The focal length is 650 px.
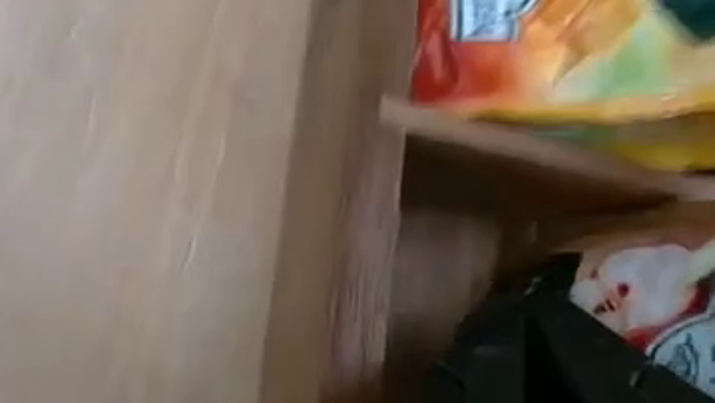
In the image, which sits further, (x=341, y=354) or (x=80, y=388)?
(x=80, y=388)

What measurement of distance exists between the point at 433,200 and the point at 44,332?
0.230ft

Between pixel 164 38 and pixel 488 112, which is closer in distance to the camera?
pixel 488 112

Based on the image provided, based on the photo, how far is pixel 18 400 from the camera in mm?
113

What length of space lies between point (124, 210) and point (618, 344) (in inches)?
3.50

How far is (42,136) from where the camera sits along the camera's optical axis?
0.399 ft

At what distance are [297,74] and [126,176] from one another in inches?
1.55

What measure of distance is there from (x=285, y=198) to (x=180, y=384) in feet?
0.129

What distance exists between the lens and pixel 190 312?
12.3cm

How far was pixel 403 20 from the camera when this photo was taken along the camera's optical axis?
0.100m

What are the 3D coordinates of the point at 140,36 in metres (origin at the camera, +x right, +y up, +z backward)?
(-0.041, 0.032, -0.131)

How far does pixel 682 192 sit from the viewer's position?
0.332ft

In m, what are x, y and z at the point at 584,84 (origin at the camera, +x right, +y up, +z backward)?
(0.036, 0.019, -0.098)

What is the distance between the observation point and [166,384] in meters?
0.120

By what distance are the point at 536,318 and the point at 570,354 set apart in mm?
12

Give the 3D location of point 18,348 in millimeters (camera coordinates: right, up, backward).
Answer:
(-54, -24, -114)

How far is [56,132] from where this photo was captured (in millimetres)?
123

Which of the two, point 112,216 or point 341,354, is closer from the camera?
point 341,354

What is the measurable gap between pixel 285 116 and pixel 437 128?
4.8cm

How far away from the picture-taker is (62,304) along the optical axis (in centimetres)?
11.7

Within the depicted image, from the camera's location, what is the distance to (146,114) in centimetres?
12.8
